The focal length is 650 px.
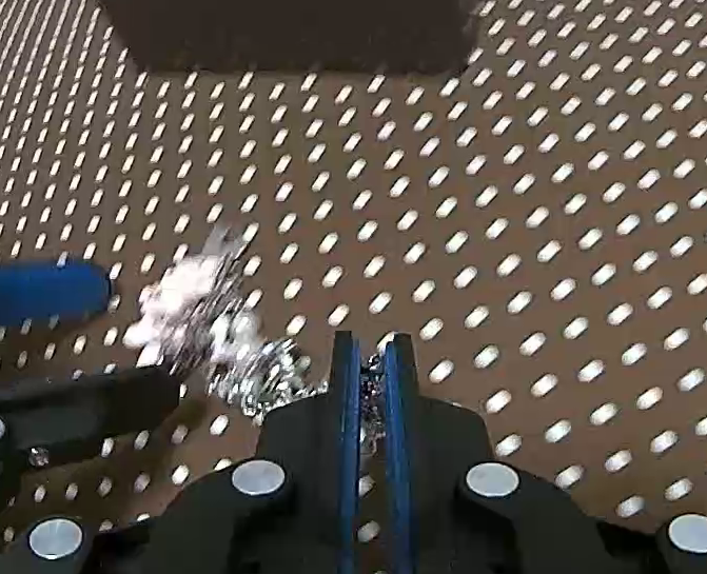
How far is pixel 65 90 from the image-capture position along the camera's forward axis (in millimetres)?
265

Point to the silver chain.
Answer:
(370, 401)

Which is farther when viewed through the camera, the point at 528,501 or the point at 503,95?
the point at 503,95

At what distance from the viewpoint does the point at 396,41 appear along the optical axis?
0.665 ft

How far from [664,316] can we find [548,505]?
97 mm

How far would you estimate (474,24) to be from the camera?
0.706 ft

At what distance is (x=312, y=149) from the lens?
0.687 ft

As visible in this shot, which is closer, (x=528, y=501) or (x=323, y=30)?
(x=528, y=501)

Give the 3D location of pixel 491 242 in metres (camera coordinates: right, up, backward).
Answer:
(0.038, 0.012, -0.176)

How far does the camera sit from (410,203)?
0.19 meters

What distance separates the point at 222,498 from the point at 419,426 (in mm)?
32

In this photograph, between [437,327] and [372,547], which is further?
[437,327]

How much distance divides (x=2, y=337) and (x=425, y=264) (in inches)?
5.70

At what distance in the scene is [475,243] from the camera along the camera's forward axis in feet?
0.58

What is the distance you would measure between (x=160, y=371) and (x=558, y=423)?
9.6cm

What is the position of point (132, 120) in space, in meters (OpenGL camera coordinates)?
(-0.088, 0.064, -0.242)

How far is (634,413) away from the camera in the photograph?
0.14 meters

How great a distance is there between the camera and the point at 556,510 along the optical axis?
7.4 centimetres
